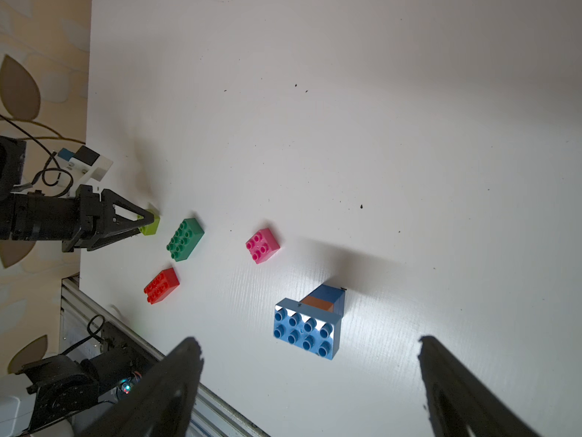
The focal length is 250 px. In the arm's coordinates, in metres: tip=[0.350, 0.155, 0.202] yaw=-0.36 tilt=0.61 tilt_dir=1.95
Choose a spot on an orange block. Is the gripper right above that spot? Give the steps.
Orange block: pixel (313, 302)
Spot straight below the gripper: (381, 260)
Error right in the image ≈ -0.059 m
Error up in the image ≈ -0.038 m
Image right, in the arm's axes = (cos(yaw), sin(yaw)) = (cos(-0.36), sin(-0.36)) = (0.936, -0.352)
Image up, in the arm's axes = (-sin(yaw), cos(yaw)) = (0.352, 0.936)
Move = error right × image right + error up × image up = -0.059 × (0.936, -0.352) + (-0.038) × (0.352, 0.936) = (-0.069, -0.015) m
Target = tip + move = (0.350, 0.155) + (-0.069, -0.015) = (0.281, 0.140) m
Length of the move = √((-0.069)² + (-0.015)²) = 0.071 m
Lined up (within 0.02 m)? 0.071 ≥ 0.02, so no
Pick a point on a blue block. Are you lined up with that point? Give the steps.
Blue block: pixel (306, 326)
Spot straight below the gripper: (381, 260)
Error right in the image ≈ -0.054 m
Error up in the image ≈ -0.049 m
Image right, in the arm's axes = (cos(yaw), sin(yaw)) = (cos(-0.36), sin(-0.36)) = (0.936, -0.352)
Image up, in the arm's axes = (-sin(yaw), cos(yaw)) = (0.352, 0.936)
Move = error right × image right + error up × image up = -0.054 × (0.936, -0.352) + (-0.049) × (0.352, 0.936) = (-0.068, -0.027) m
Target = tip + move = (0.350, 0.155) + (-0.068, -0.027) = (0.282, 0.128) m
Length of the move = √((-0.068)² + (-0.027)²) = 0.073 m
Lined up (within 0.02 m)? 0.073 ≥ 0.02, so no
